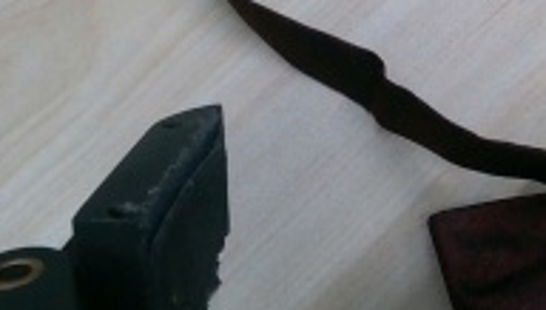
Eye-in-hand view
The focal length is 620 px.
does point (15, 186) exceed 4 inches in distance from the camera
Yes

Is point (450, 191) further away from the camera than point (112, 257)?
Yes

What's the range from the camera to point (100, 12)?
7.0 inches

